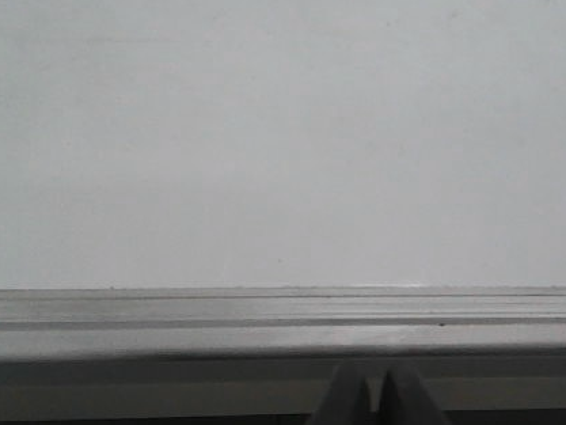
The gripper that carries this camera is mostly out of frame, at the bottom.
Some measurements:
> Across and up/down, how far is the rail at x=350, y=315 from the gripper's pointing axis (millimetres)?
Go 6 millimetres left and 24 millimetres down.
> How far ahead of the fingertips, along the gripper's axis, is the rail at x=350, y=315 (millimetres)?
Around 77 millimetres forward.
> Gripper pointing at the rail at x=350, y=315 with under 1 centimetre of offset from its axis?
nope
